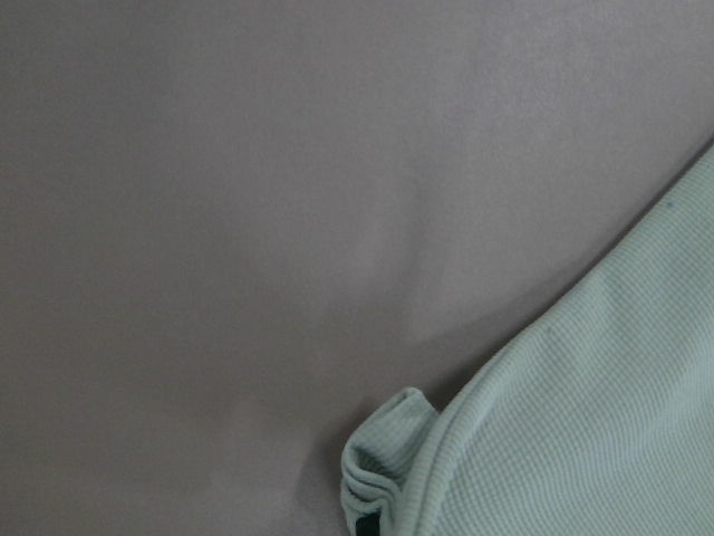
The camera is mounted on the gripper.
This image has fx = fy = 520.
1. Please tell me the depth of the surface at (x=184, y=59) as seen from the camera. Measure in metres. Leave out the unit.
0.157
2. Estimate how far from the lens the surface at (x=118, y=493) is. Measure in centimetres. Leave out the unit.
16.0
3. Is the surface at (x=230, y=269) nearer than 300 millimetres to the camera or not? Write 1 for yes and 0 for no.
1
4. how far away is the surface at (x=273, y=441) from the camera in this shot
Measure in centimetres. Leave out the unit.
16.8
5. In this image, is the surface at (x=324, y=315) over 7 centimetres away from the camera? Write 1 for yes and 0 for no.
1
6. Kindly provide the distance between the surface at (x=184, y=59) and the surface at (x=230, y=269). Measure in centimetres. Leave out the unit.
6.5
